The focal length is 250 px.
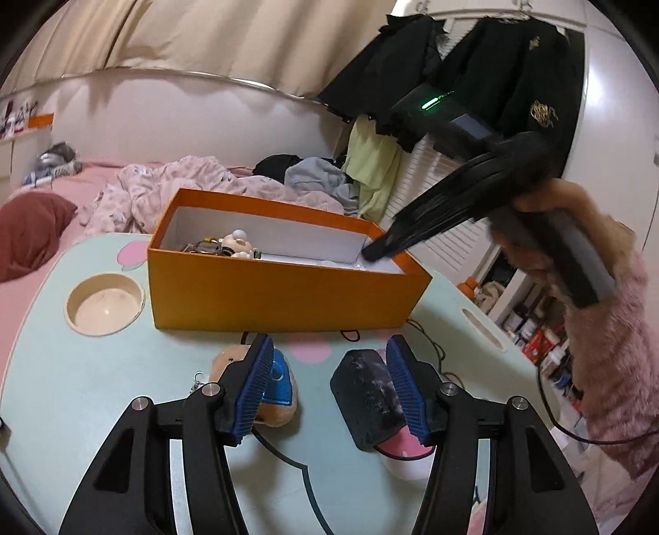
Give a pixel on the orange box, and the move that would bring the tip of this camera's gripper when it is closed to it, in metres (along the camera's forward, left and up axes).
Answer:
(280,296), offset (0.043, 0.032, 0.020)

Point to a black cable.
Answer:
(543, 396)

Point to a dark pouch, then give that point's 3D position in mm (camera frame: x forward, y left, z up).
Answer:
(367, 399), at (130, -23, -71)

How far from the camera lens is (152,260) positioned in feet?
0.414

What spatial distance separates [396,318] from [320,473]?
172 mm

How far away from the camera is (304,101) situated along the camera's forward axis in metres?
1.221

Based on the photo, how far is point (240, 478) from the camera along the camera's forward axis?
9.3 centimetres

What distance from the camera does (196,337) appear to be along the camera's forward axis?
0.164 metres

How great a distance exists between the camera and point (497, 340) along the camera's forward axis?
31.2 centimetres

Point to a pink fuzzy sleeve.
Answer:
(610, 362)

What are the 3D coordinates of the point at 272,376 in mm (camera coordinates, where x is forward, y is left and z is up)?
(128, 30, -55)

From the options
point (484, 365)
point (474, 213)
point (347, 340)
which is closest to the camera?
point (474, 213)

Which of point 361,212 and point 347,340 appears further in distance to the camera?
point 361,212

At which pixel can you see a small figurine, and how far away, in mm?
(239,245), 238 mm

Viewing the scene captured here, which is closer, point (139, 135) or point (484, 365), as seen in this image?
point (484, 365)

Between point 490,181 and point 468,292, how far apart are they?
725mm

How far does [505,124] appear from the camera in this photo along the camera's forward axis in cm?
48.6

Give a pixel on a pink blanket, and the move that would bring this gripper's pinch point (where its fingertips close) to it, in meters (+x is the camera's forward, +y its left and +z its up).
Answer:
(165, 194), offset (0.404, 0.420, 0.246)

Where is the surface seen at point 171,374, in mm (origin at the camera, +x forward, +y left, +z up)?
(131, 100, -63)

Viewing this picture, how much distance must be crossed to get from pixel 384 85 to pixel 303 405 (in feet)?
3.593

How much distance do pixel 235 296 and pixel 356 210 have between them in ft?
3.798

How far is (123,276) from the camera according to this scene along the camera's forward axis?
177 millimetres

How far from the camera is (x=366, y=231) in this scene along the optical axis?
12.83 inches
